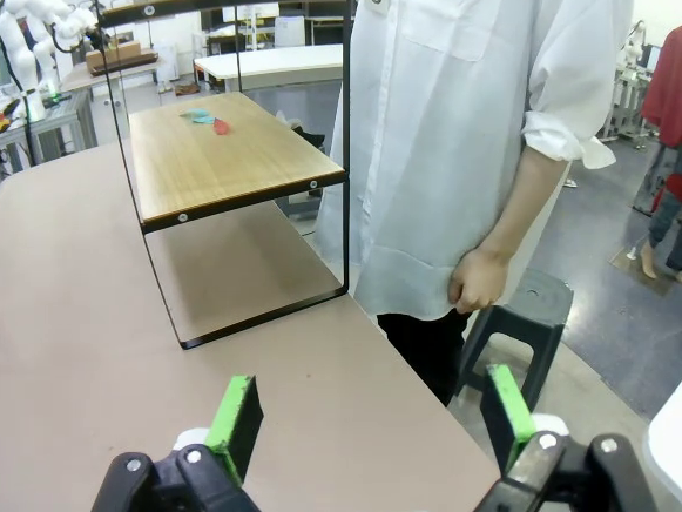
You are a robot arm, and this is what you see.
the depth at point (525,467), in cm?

8.3 cm

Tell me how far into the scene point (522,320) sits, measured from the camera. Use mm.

1162 mm

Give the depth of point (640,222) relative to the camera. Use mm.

2397 mm

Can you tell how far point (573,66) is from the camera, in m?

0.403 m

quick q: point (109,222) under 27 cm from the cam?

No

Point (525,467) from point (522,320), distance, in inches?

47.0 in

